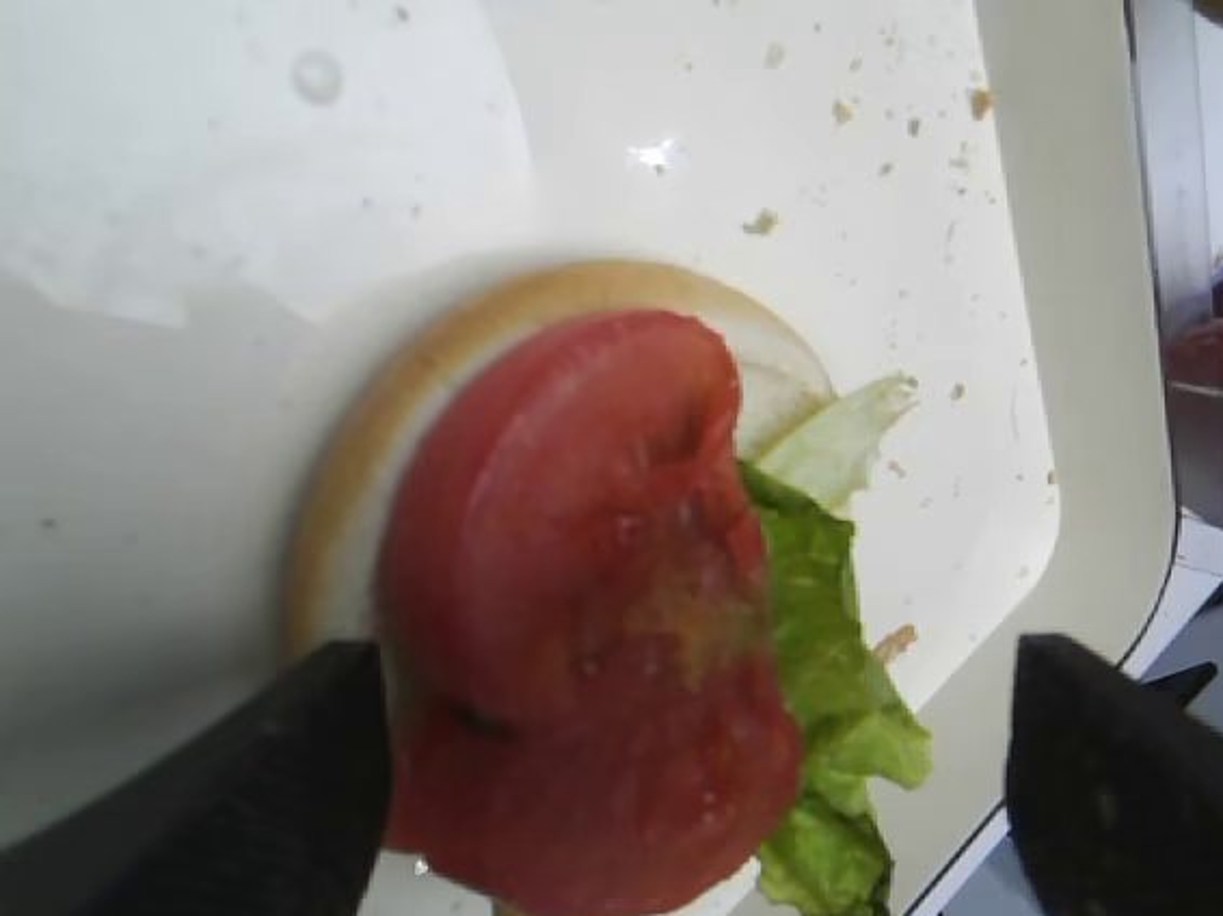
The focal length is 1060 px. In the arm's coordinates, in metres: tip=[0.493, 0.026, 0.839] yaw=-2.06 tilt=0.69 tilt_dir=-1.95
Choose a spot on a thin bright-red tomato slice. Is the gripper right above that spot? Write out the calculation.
Thin bright-red tomato slice: at (588, 616)
Going straight down, the gripper lands at: (601, 651)
Offset right in the picture ~ -0.001 m
Offset up in the picture ~ 0.005 m
Picture right, in the arm's axes = (cos(yaw), sin(yaw)) = (cos(-2.06), sin(-2.06)) = (-0.470, -0.883)
Picture up, in the arm's axes = (-sin(yaw), cos(yaw)) = (0.883, -0.470)
Move = offset right * picture right + offset up * picture up = -0.001 * (-0.470, -0.883) + 0.005 * (0.883, -0.470) = (0.005, -0.001) m
Target = tip + move = (0.493, 0.026) + (0.005, -0.001) = (0.498, 0.025) m
Distance to move = sqrt(0.005**2 + (-0.001)**2) = 0.005 m
Lined up (within 0.02 m)? 0.005 < 0.02, so yes
